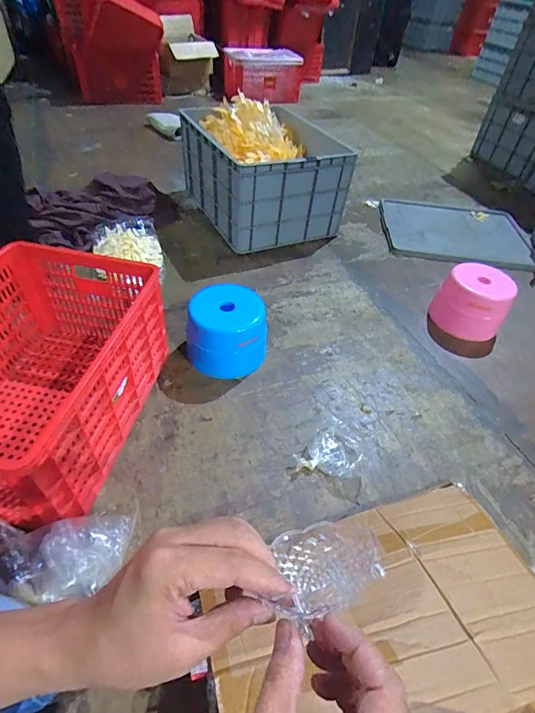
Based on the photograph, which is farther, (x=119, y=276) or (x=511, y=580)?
(x=119, y=276)

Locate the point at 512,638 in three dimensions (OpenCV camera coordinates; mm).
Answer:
(411, 473, 646)

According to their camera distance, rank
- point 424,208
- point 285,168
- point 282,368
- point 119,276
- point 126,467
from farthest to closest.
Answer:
point 424,208, point 285,168, point 282,368, point 119,276, point 126,467

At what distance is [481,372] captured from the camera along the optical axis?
4.220 ft

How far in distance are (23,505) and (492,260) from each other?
79.07 inches

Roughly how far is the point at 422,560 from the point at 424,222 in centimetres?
176.0

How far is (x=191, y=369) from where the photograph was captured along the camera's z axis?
118.9 centimetres

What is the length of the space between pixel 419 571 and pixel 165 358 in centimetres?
86.5

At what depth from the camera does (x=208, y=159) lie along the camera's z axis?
1.693 metres

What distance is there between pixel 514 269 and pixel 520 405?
85.4 centimetres

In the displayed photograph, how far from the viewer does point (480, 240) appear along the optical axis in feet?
6.257

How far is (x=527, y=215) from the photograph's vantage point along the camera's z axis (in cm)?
232.4

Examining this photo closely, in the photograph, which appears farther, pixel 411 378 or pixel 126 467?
pixel 411 378

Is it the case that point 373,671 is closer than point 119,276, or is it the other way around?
point 373,671

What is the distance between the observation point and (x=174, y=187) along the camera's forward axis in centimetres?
199.6

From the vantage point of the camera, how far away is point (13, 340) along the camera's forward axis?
3.670 feet

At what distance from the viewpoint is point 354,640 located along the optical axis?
0.222 metres

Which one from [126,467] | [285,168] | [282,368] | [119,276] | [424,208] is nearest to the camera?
[126,467]

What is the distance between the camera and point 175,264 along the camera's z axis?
5.181 ft

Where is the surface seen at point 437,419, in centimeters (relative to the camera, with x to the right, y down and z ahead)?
(49.4, 18.2, 112.4)

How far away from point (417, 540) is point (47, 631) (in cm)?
73.3

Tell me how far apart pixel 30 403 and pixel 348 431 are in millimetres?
865

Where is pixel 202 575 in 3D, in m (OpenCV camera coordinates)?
(-0.039, 0.132, 0.233)
